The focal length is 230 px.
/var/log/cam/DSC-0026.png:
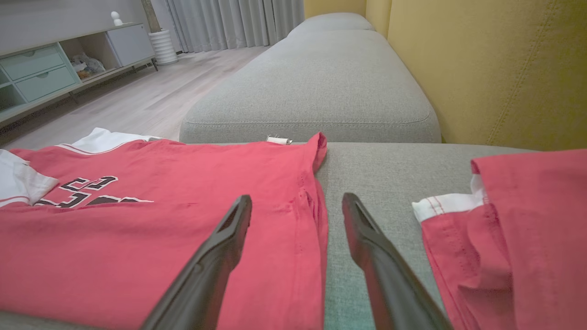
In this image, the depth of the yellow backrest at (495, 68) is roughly 0.333 m.
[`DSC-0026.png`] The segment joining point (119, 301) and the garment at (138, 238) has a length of 0.047 m.
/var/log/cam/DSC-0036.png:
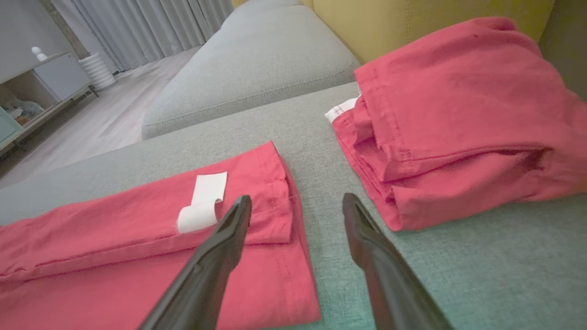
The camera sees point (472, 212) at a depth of 0.127 m.
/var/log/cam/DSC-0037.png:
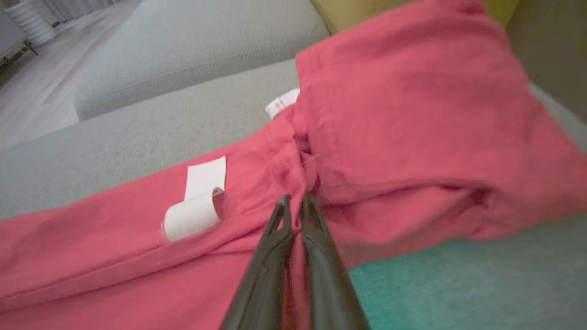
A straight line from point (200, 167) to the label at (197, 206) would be 0.045 m long.
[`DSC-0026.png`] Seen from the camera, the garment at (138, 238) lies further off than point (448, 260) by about 0.028 m.
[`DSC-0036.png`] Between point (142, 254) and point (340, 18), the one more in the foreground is point (142, 254).
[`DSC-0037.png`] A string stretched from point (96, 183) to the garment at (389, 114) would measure 0.241 m.
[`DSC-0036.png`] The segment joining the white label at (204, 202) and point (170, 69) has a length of 2.915 m.
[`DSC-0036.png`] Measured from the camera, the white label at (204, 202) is 0.158 m away.
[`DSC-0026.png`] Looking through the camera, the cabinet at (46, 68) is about 1.539 m away.
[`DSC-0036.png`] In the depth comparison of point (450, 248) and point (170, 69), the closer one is point (450, 248).
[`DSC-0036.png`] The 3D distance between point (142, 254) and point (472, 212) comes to 0.214 m.
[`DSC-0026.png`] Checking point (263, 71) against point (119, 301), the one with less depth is point (119, 301).
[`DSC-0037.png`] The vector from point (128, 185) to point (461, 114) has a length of 0.232 m.
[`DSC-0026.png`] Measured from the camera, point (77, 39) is 1.987 m away.
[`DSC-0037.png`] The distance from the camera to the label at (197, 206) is 0.138 m.
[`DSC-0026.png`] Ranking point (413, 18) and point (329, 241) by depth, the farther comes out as point (413, 18).
